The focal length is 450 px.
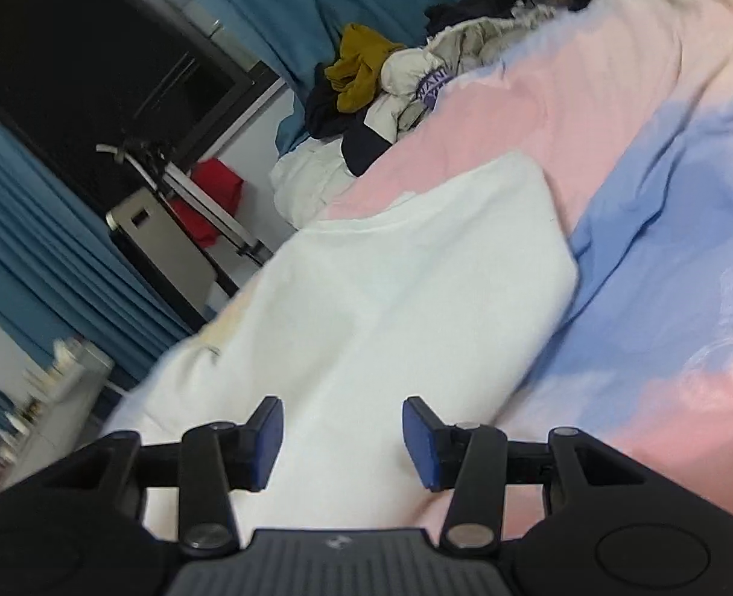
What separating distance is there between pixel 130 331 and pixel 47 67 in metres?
1.35

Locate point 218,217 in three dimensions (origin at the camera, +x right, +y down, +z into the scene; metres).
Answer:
(-0.502, -0.276, 1.458)

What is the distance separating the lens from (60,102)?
1599mm

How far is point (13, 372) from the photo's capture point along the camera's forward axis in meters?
1.78

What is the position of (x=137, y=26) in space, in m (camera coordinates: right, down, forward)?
(-0.992, -1.221, 1.539)

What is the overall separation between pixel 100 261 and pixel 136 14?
44.83 inches

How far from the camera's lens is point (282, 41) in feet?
4.52

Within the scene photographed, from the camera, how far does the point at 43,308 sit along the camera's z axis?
1.76 metres

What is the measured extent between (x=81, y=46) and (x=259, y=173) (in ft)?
3.63

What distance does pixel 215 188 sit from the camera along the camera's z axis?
1667mm

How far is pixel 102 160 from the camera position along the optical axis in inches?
68.81

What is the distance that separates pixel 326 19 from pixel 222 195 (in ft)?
2.59

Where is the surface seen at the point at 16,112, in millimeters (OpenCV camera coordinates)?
(-1676, -927, 1554)

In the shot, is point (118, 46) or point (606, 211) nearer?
point (606, 211)

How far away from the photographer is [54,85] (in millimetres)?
1557

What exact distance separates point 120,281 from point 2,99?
1187 millimetres

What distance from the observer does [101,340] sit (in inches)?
72.57

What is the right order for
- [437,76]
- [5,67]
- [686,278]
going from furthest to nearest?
[5,67], [437,76], [686,278]

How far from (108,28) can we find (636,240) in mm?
2177

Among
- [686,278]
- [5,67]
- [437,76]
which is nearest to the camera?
[686,278]

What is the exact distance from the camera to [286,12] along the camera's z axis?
1.37 meters

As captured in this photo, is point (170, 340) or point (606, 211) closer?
point (606, 211)
